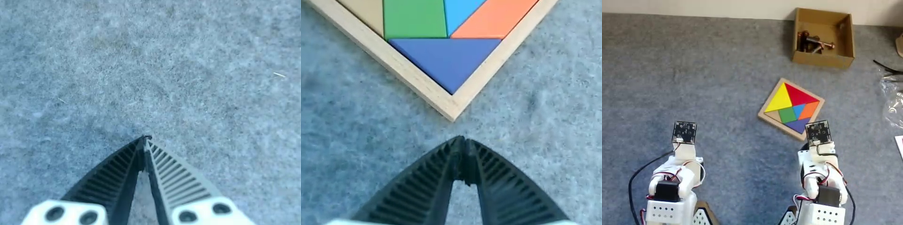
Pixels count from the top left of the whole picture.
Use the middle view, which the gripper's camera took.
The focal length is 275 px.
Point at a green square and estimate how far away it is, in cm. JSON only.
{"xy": [413, 10], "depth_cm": 16.5}
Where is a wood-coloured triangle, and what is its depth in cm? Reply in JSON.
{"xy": [358, 1], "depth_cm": 16.0}
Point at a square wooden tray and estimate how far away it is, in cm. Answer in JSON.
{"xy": [466, 99], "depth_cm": 15.6}
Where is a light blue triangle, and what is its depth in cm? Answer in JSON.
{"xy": [462, 4], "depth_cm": 17.4}
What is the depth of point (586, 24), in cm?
20.7
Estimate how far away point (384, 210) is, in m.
0.082
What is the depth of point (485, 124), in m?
0.164
